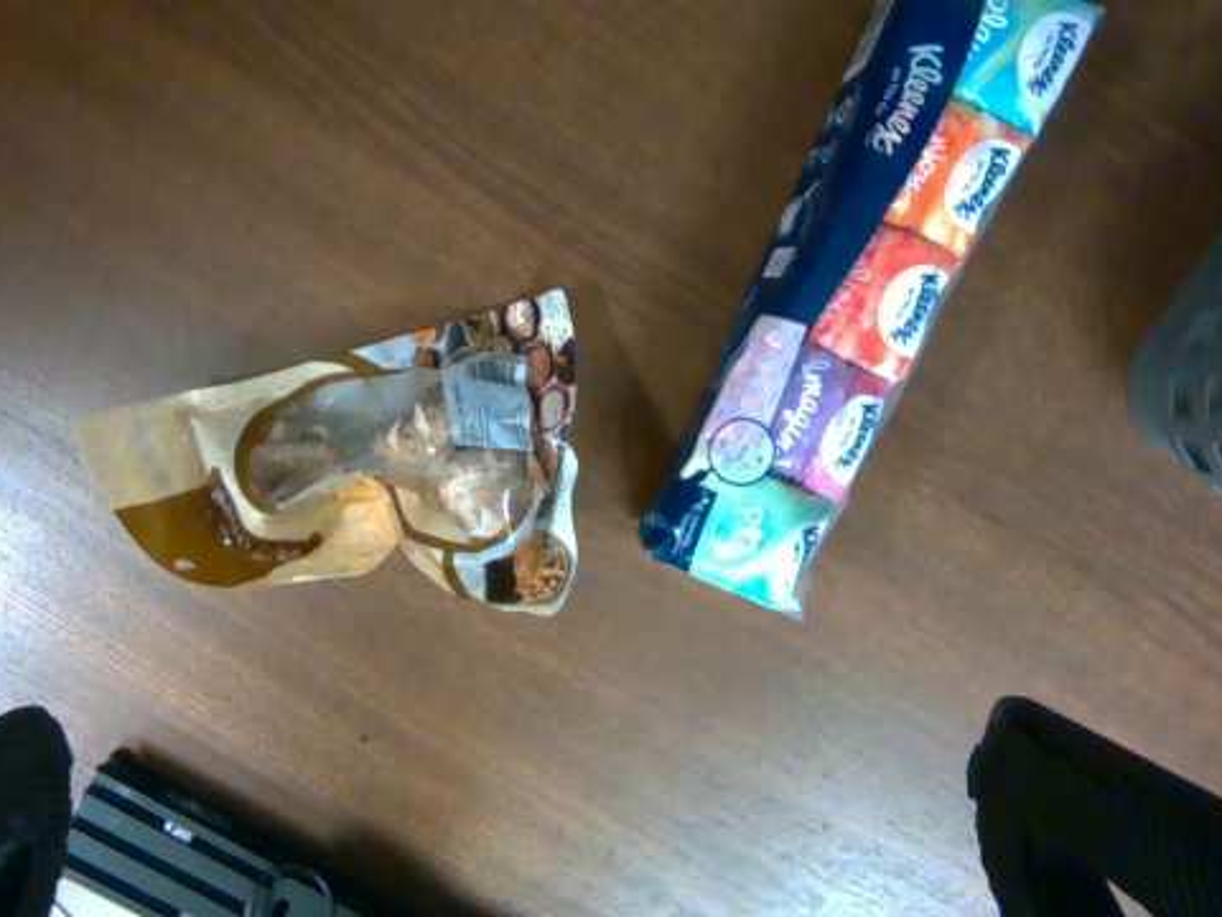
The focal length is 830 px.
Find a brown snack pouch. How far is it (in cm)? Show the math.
Location: (385, 447)
Edges: (153, 559), (568, 447)
Size in the image = sqrt((568 - 153)^2 + (559 - 447)^2) = 430 px
Real size ≈ 17.7 cm
Distance = focal length * real size / size in the image = 830 * 17.7 / 430 = 34.2 cm
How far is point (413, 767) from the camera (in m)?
0.41
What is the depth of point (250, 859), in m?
0.39
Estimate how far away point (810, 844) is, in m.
0.42
